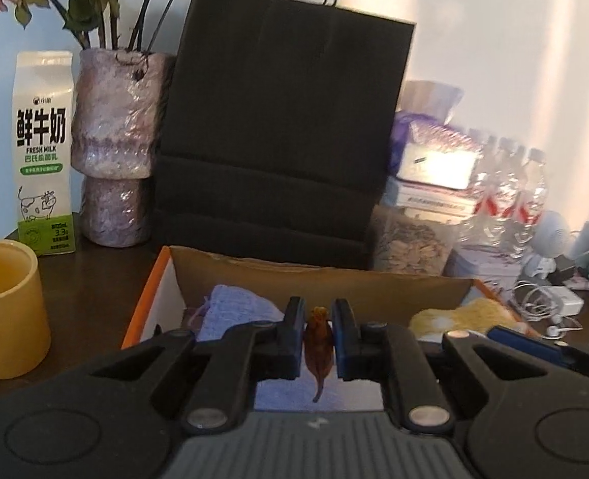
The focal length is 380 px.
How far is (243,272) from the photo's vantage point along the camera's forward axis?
34.9 centimetres

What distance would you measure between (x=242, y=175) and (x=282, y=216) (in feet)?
0.219

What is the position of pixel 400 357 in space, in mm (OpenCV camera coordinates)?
(24, 27, 81)

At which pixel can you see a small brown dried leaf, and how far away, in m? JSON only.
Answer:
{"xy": [318, 345], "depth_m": 0.126}

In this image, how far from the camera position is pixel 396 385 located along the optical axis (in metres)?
0.071

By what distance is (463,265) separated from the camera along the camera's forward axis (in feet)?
1.555

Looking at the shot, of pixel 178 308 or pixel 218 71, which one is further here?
pixel 218 71

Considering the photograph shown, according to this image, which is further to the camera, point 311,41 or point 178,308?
point 311,41

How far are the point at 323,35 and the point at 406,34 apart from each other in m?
0.091

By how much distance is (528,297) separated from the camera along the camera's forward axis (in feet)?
1.645

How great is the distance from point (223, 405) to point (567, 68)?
715 mm

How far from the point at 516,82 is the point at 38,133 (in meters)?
0.666

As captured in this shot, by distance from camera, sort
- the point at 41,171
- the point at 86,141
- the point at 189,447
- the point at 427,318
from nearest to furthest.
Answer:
the point at 189,447 < the point at 427,318 < the point at 41,171 < the point at 86,141

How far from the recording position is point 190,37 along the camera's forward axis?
359 mm

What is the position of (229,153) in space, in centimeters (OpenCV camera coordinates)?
(-7.3, -9.5, 41.2)

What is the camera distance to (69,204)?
15.31 inches

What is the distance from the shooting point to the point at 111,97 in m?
0.362

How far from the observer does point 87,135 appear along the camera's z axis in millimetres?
374
